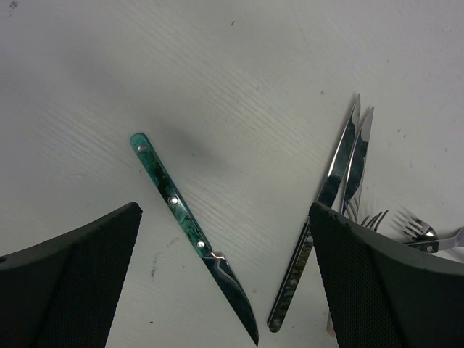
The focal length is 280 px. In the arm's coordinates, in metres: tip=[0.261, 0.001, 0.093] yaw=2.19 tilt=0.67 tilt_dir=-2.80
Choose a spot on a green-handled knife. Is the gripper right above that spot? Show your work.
Green-handled knife: at (214, 260)
Spot straight below the gripper: (203, 185)
Gap right in the picture ~ 0.009 m
Gap up in the picture ~ -0.069 m
Picture right, in the arm's axes = (cos(yaw), sin(yaw)) = (cos(2.19), sin(2.19)) = (-0.580, 0.814)
Picture up, in the arm's axes = (-sin(yaw), cos(yaw)) = (-0.814, -0.580)
Move = gap right * picture right + gap up * picture up = 0.009 * (-0.580, 0.814) + (-0.069) * (-0.814, -0.580) = (0.051, 0.047) m
Goal = tip + move = (0.261, 0.001) + (0.051, 0.047) = (0.312, 0.048) m
Length of the move = sqrt(0.051**2 + 0.047**2) = 0.069 m
Lined up (within 0.02 m)? 0.069 >= 0.02, so no
